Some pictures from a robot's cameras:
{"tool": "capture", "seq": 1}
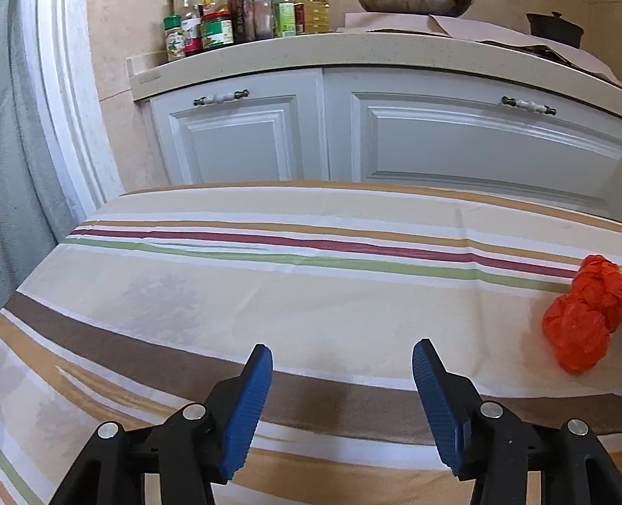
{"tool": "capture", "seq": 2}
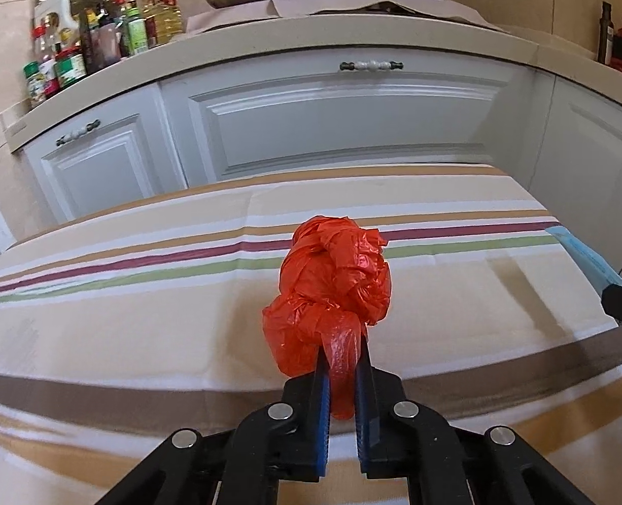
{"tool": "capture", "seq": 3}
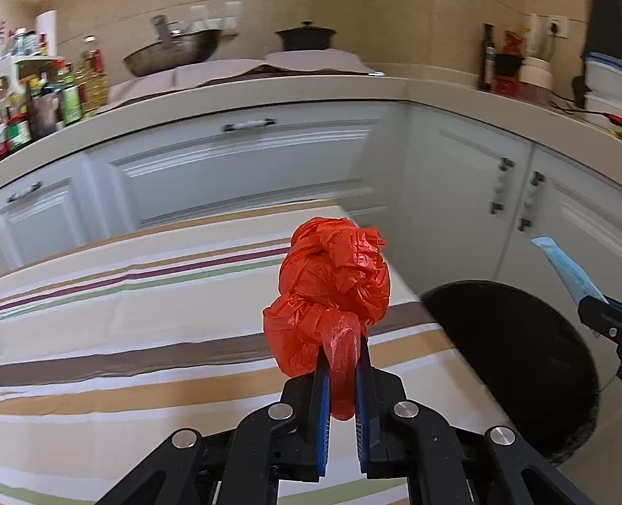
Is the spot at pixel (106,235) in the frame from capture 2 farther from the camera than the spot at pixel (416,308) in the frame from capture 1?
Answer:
Yes.
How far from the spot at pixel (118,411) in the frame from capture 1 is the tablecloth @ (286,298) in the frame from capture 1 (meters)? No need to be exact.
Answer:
0.13 m.
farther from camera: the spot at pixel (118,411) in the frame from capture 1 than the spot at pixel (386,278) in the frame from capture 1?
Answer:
No.
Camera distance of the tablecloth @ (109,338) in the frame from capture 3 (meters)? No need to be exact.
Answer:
0.24 m.
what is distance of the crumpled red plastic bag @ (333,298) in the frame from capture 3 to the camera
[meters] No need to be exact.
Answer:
0.12 m.
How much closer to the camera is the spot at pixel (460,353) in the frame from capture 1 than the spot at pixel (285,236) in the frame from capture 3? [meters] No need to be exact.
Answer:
0.23 m.
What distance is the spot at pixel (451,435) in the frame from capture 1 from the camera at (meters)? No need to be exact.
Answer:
0.07 m.
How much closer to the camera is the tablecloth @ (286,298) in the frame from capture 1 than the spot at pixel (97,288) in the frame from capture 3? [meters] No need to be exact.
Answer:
0.11 m.
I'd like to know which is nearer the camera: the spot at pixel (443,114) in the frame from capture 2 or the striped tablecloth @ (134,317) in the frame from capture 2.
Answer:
The striped tablecloth @ (134,317) in the frame from capture 2.
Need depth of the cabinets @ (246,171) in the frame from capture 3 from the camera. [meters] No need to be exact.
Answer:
0.71 m.
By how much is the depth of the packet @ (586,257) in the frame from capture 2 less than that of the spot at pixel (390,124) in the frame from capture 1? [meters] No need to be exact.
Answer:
0.41 m.
